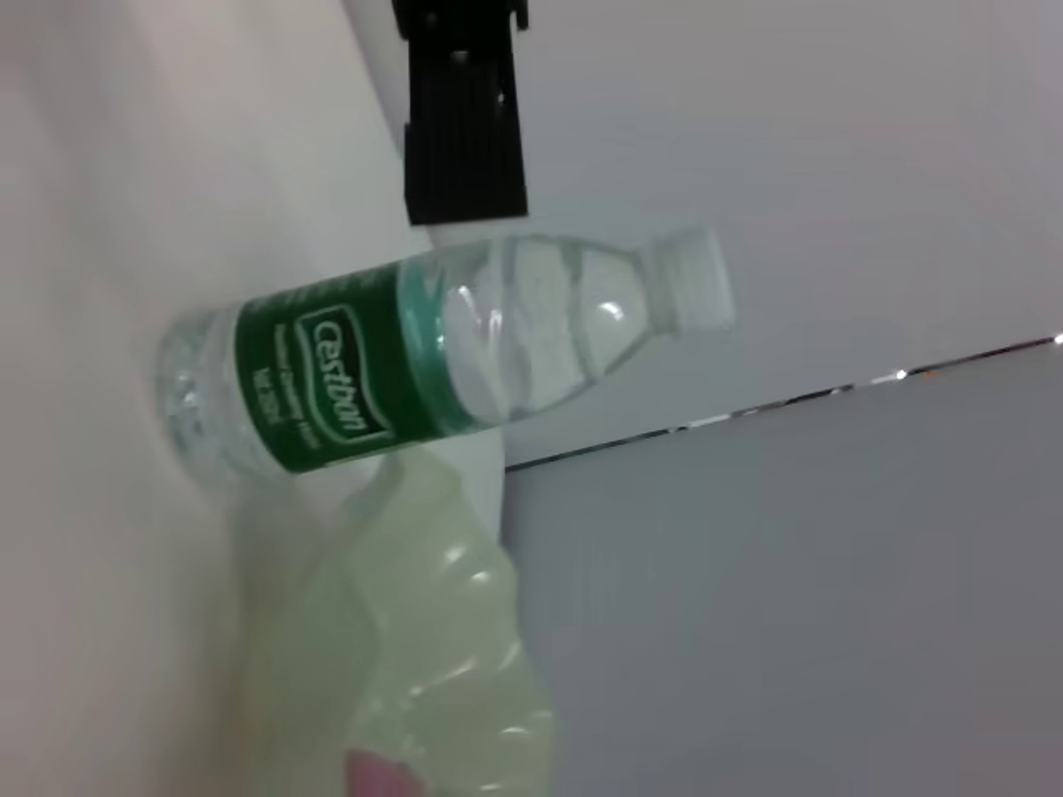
How long do you think the bottle @ (459, 339) is? Roughly 17.5 cm
What's the bottle @ (459, 339)'s width? Roughly 5.6 cm
Need depth of the bottle @ (459, 339) from the camera. Roughly 29.7 cm
